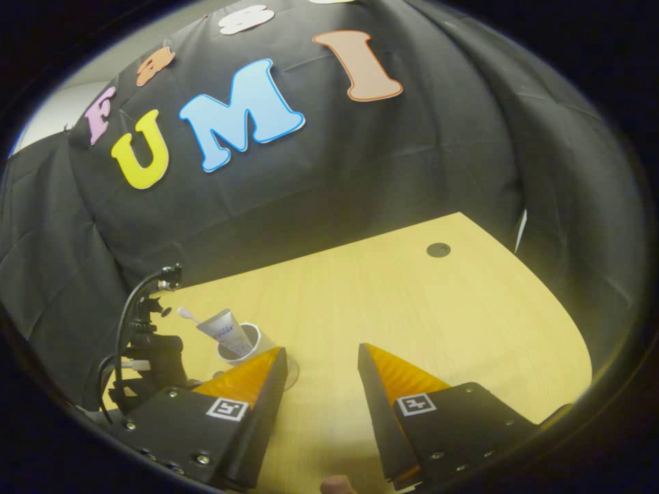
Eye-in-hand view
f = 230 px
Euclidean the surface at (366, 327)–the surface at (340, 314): 6 cm
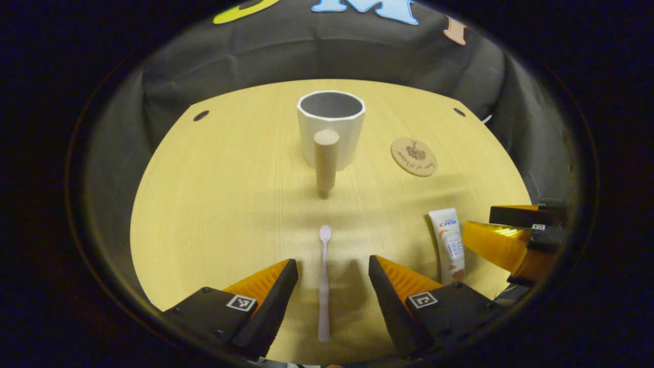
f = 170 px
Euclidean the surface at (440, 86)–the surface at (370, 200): 73 cm
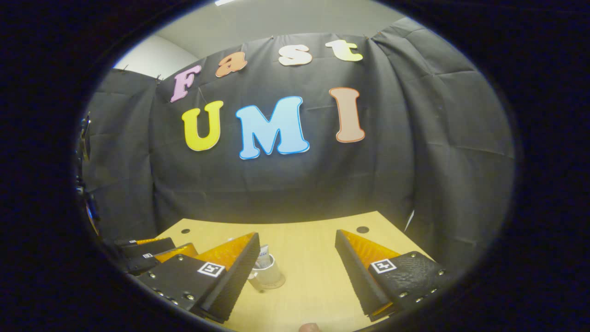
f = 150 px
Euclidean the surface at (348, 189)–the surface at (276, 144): 41 cm
